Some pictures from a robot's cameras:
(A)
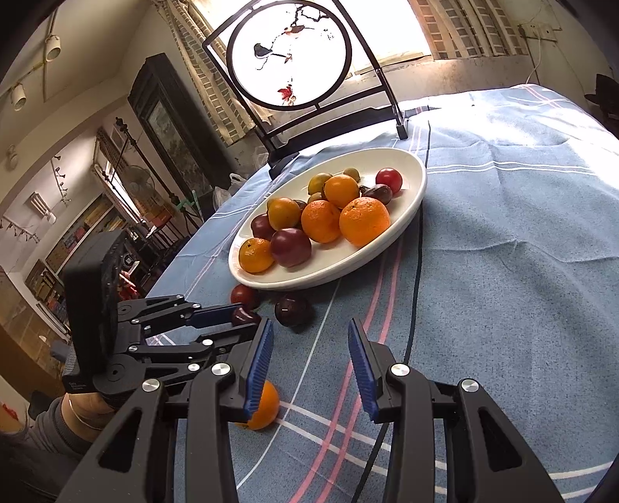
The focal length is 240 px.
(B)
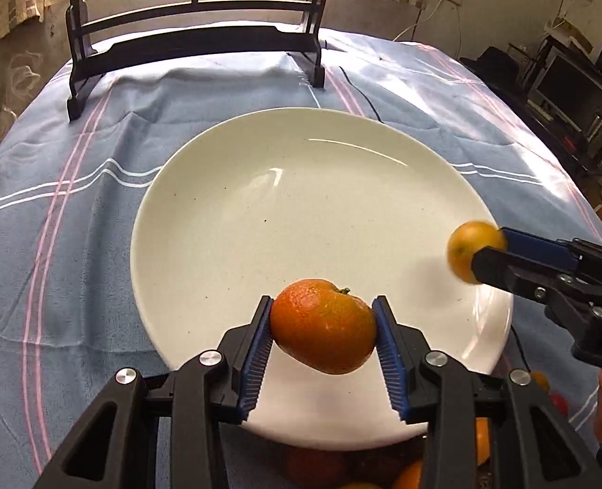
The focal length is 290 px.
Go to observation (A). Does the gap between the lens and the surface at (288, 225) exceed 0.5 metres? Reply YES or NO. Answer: NO
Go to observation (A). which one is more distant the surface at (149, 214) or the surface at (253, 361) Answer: surface at (149, 214)
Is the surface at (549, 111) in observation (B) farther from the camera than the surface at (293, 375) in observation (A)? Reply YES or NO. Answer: YES
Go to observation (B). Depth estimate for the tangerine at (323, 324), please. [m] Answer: 0.096
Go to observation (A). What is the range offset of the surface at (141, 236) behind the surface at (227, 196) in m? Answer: 2.023
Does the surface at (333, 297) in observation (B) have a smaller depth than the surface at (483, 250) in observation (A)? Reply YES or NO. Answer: YES
